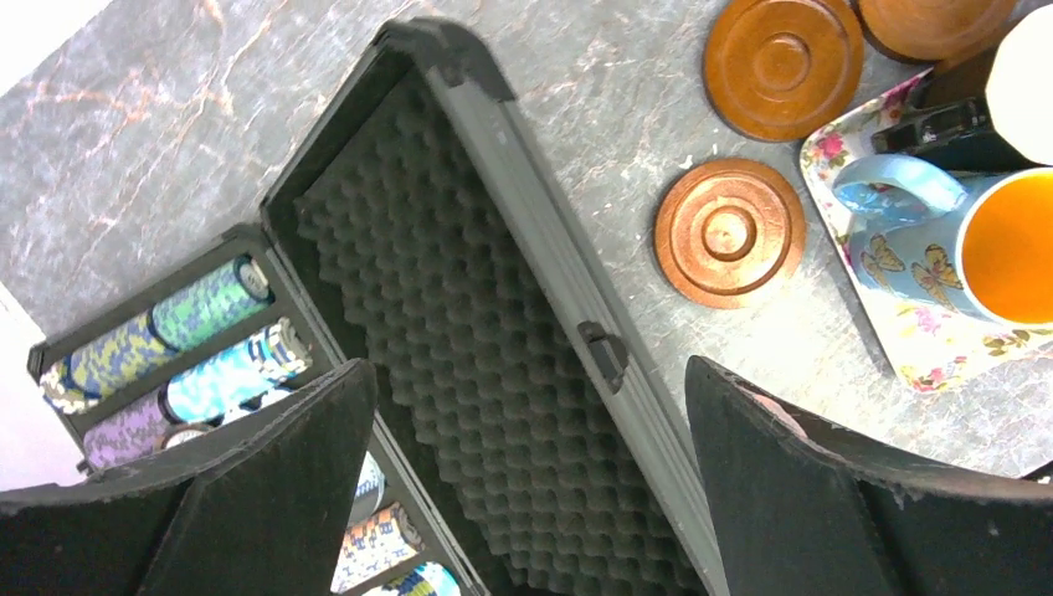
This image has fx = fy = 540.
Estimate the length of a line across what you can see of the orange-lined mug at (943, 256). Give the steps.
Physical size ≈ 7.6 cm
Opposite edges: (939, 305), (950, 175)
Size in the image = √((950 - 939)² + (305 - 175)²) = 130 px
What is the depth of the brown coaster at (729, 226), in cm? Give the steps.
Physical size ≈ 10.9 cm
Opposite edges: (655, 234), (805, 234)
Size in the image = 805 - 655 = 150 px
Depth = focal length × physical size / size in the image = 540 × 10.9 / 150 = 39.2 cm
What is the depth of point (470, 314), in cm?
30.0
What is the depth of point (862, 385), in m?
0.411
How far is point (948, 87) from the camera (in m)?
0.314
